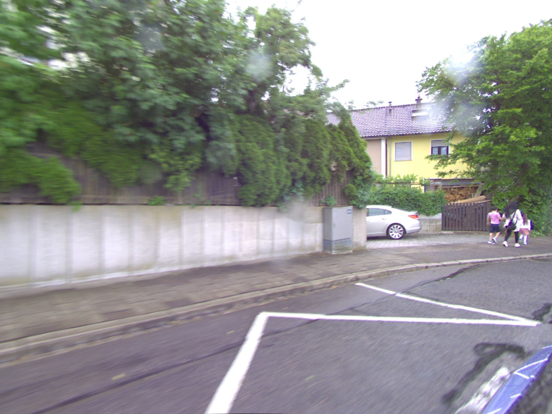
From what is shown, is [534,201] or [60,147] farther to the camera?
[534,201]

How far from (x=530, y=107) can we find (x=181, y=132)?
15104 millimetres

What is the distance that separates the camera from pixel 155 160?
5.82 m

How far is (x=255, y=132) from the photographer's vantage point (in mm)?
7504

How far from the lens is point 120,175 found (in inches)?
215

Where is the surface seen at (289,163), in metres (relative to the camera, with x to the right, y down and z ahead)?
(0.31, -0.98, 7.97)

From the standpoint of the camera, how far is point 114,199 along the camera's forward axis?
568cm

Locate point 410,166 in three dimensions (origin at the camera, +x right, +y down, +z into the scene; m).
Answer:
(10.22, -2.98, 26.97)

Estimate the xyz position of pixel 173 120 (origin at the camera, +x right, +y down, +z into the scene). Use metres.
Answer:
(-1.72, -1.40, 5.62)

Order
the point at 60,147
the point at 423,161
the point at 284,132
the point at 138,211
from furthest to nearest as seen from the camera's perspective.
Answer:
1. the point at 423,161
2. the point at 284,132
3. the point at 138,211
4. the point at 60,147

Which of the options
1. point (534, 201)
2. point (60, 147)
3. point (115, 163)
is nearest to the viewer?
point (60, 147)

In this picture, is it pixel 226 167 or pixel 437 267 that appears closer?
pixel 226 167

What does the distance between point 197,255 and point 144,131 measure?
2614mm

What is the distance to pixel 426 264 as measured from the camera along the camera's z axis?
867 centimetres

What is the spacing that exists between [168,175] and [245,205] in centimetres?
198

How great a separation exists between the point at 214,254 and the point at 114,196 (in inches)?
92.2

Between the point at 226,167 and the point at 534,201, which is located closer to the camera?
the point at 226,167

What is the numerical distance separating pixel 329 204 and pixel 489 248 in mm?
5955

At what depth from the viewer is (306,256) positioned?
842 centimetres

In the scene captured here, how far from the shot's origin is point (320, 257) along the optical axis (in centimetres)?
838

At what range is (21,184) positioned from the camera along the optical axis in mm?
4716

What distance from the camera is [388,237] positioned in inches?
590

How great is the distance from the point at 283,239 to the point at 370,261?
2.10 m
